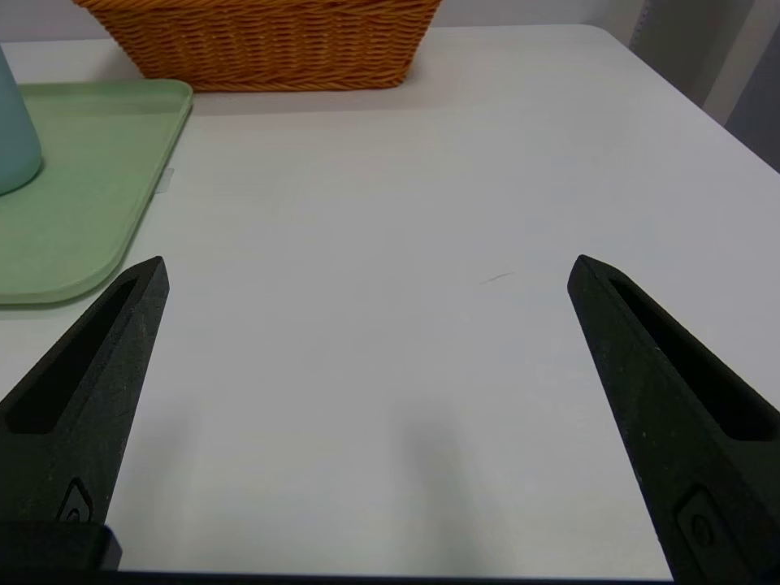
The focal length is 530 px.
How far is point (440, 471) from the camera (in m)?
0.197
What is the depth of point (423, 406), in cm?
21.8
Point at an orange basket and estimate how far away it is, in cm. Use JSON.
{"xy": [228, 45], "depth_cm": 41.6}
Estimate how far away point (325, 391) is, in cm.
22.5
